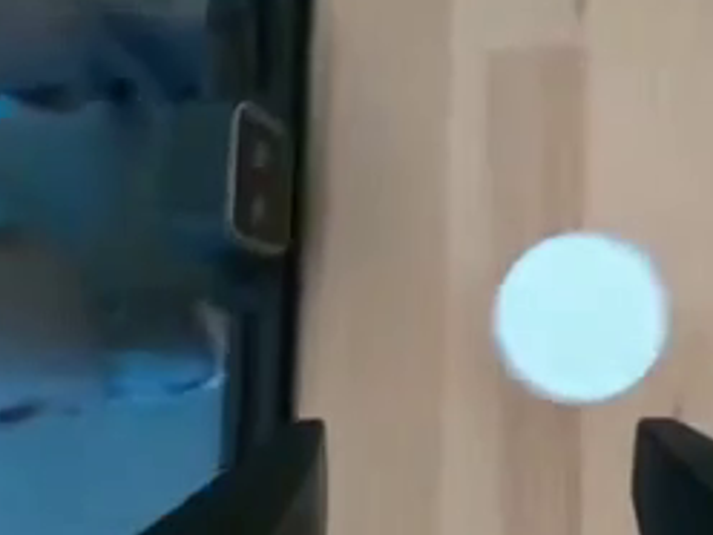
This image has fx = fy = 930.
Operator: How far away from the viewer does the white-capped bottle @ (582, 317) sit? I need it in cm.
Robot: 24.4 centimetres
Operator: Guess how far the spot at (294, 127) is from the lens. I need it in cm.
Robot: 34.3 centimetres
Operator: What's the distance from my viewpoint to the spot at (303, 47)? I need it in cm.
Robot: 34.7 centimetres
